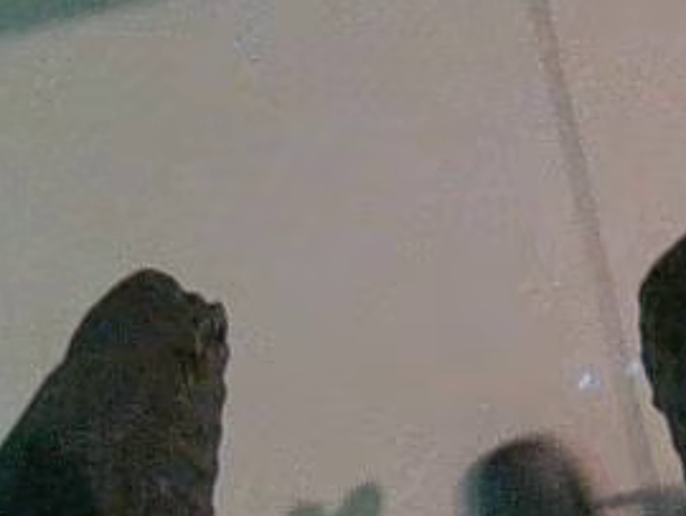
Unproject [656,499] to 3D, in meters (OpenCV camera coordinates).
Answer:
(0.189, 0.145, 0.622)

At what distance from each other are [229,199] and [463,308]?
6.37 inches

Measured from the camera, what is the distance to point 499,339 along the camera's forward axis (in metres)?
0.636

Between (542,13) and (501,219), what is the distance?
132 millimetres

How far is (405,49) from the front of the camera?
649mm

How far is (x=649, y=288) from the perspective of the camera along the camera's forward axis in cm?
10.5

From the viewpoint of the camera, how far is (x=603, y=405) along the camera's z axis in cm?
62.7

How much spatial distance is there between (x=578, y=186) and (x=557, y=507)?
193 mm

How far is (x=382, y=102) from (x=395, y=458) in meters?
0.221

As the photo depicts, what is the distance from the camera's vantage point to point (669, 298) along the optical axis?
0.321ft

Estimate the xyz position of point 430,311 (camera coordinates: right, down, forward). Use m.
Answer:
(0.054, 0.033, 0.641)

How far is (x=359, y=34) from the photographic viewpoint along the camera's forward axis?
0.652 m

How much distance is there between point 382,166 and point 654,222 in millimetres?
171

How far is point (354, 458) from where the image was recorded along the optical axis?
0.642 meters

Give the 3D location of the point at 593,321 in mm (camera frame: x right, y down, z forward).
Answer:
(153, 38, 631)

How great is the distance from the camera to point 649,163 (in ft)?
2.075

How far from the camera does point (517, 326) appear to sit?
25.00 inches

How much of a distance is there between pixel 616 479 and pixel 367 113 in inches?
10.67
